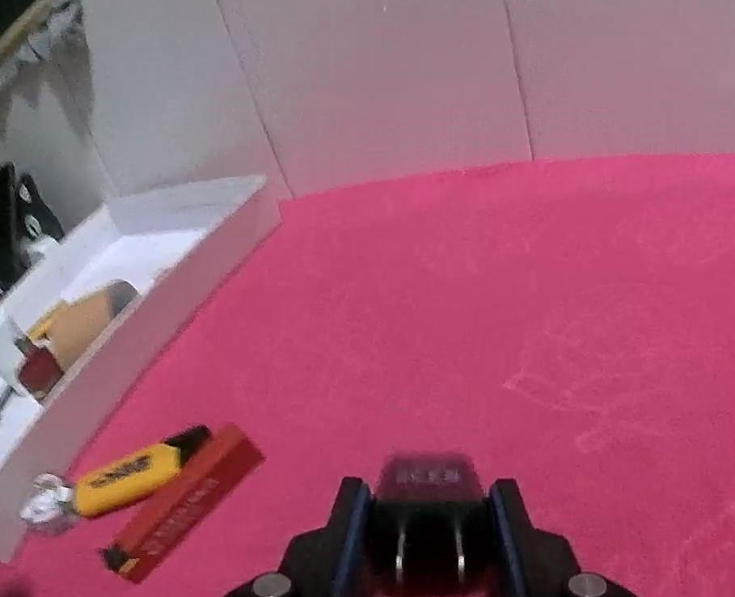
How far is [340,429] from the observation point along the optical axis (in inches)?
7.51

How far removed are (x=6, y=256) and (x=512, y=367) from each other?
0.517 metres

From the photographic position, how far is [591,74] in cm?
27.7

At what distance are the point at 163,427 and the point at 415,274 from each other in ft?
0.495

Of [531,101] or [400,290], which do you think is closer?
[400,290]

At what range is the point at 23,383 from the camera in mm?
245

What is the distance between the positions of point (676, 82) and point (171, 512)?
1.187 feet

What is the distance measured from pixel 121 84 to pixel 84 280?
18.8 cm

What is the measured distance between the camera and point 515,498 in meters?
0.094

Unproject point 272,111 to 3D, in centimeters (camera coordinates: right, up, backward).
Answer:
(-7.5, 14.6, -36.4)

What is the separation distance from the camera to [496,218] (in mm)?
277

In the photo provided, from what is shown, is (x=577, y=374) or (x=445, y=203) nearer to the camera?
(x=577, y=374)

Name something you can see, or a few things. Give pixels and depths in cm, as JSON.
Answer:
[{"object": "black binder clip", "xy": [426, 527], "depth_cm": 10.2}, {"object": "white box", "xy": [126, 299], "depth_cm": 27.8}]

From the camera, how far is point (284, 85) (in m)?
0.349

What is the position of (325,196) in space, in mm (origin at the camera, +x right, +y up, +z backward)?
(-34, 80, -386)

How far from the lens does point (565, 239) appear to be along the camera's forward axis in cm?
24.1

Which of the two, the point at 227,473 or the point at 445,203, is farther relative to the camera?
the point at 445,203

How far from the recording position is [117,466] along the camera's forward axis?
200 millimetres
